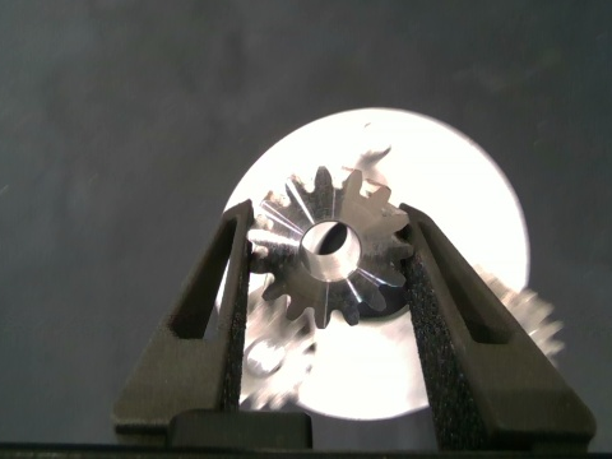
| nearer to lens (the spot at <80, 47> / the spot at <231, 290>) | the spot at <231, 290> |
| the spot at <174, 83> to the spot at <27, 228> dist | 9.7 cm |
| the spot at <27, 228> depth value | 18.8 cm |
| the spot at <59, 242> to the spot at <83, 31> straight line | 9.7 cm |
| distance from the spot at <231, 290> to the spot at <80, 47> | 15.9 cm |
